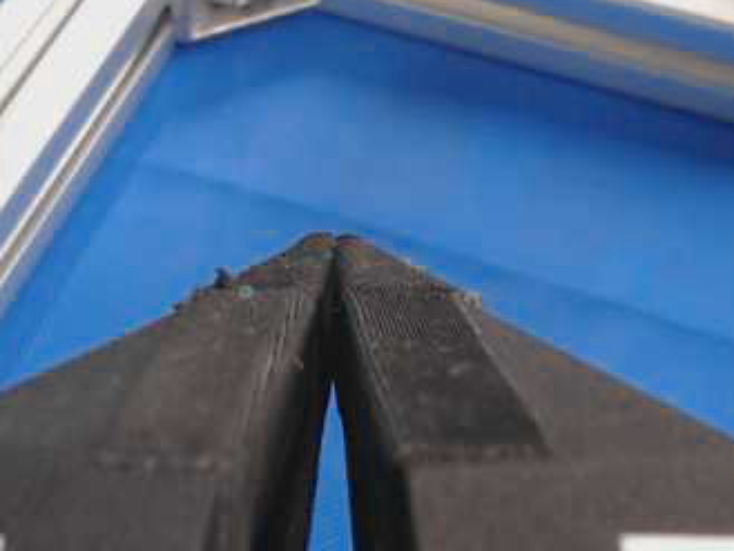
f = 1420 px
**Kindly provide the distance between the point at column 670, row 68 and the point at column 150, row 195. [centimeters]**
Roughly 12.5 centimetres.

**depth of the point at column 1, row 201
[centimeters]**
Roughly 26.9 centimetres.

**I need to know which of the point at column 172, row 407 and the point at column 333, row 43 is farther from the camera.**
The point at column 333, row 43.

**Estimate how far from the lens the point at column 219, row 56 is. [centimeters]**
Roughly 33.9 centimetres.

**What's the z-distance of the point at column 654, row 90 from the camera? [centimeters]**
Roughly 33.8 centimetres.

